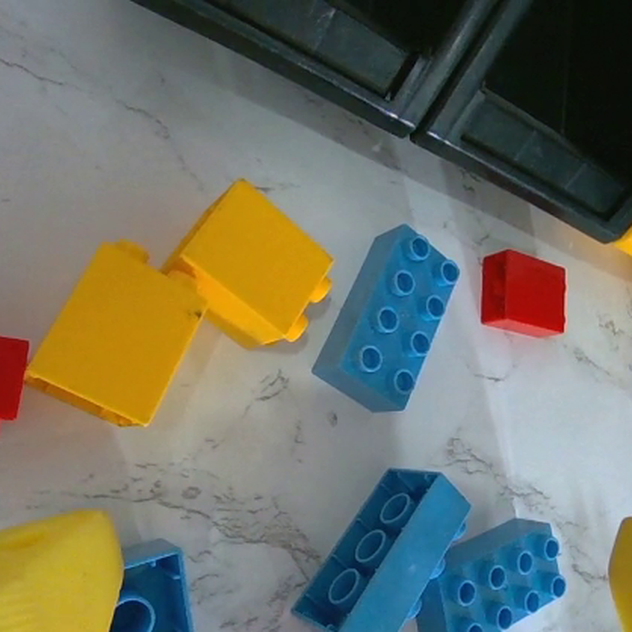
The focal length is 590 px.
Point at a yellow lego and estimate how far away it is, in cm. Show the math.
Pixel: (259, 271)
Endpoints: (198, 222), (307, 321)
Size in the image = sqrt((307 - 198)^2 + (321 - 222)^2) = 147 px
True size ≈ 4.3 cm
Depth = focal length * true size / size in the image = 590 * 4.3 / 147 = 17.3 cm
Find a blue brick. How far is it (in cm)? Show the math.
Pixel: (383, 333)
Endpoints: (353, 398), (429, 243)
Size in the image = sqrt((429 - 353)^2 + (398 - 243)^2) = 173 px
True size ≈ 6.4 cm
Depth = focal length * true size / size in the image = 590 * 6.4 / 173 = 21.8 cm
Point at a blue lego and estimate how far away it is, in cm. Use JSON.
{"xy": [501, 575], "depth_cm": 22.6}
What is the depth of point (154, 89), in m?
0.194
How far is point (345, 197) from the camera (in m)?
0.232
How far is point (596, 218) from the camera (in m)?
0.270
